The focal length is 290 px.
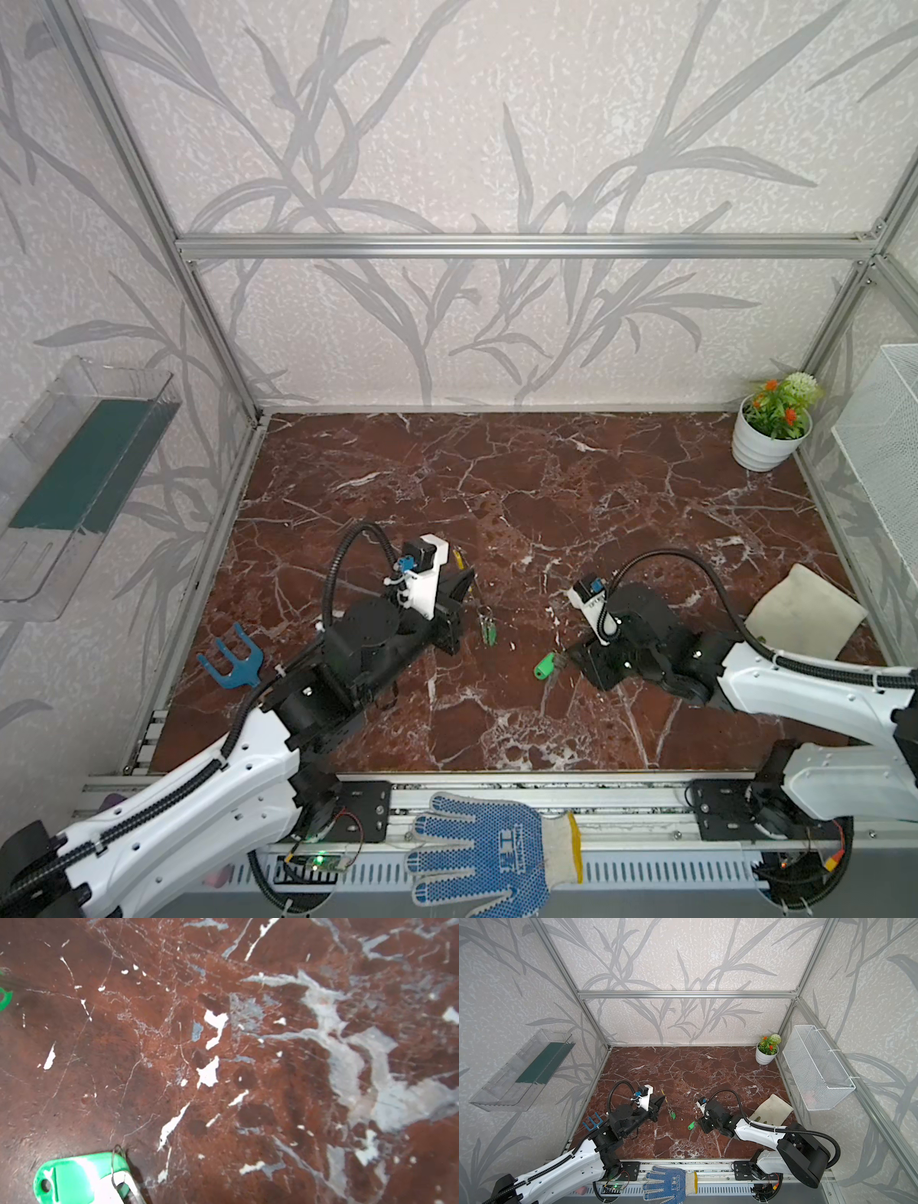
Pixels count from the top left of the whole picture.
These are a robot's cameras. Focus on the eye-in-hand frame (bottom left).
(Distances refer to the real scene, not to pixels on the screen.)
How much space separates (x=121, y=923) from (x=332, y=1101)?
133 mm

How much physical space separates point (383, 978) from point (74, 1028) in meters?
0.142

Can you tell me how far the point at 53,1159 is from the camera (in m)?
0.126

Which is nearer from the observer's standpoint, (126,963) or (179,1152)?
(179,1152)

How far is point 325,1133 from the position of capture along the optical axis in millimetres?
132

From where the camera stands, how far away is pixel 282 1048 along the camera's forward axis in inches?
5.51

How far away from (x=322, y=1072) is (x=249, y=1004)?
0.041 meters

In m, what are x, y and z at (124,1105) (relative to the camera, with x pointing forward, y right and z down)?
(0.132, -0.050, 0.020)

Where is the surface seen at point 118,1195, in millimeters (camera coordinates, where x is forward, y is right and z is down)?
(118, -48, 55)

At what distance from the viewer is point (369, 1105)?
135 mm

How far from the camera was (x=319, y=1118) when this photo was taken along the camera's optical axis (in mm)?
133

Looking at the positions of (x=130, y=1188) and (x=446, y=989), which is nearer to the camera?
(x=130, y=1188)

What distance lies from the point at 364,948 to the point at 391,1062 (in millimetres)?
48

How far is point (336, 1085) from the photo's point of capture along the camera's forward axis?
13.7cm

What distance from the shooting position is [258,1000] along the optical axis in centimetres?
14.5

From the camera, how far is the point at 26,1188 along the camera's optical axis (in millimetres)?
122
